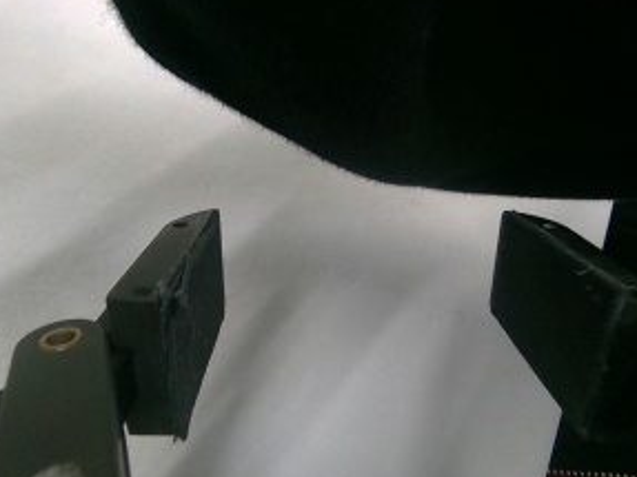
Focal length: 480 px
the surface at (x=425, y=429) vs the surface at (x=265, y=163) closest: the surface at (x=425, y=429)
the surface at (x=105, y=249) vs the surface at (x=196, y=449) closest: the surface at (x=196, y=449)
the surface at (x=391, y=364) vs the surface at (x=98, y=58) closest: the surface at (x=391, y=364)
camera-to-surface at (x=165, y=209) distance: 16.8 cm
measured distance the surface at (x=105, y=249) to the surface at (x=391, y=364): 10.4 cm
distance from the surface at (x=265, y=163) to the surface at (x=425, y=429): 11.6 cm
